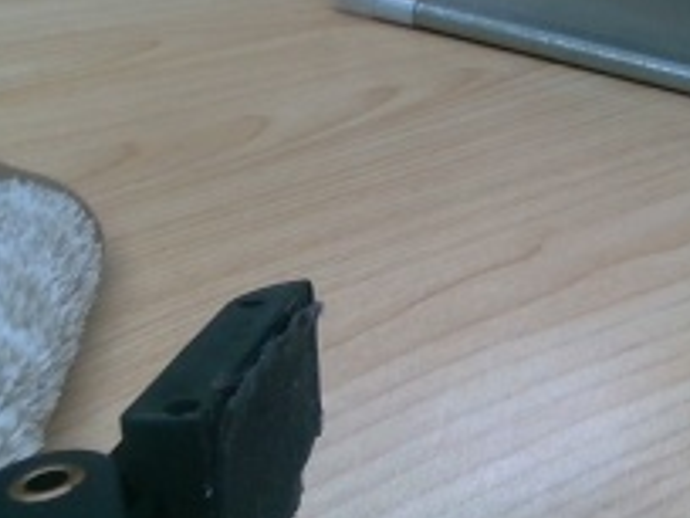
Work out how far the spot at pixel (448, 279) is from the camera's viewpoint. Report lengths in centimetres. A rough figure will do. 20
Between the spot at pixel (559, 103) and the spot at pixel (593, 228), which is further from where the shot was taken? spot at pixel (559, 103)
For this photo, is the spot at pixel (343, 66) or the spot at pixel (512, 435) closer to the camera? spot at pixel (512, 435)
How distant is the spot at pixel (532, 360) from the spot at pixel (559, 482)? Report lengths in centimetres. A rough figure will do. 3
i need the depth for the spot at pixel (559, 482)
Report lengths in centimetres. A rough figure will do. 16
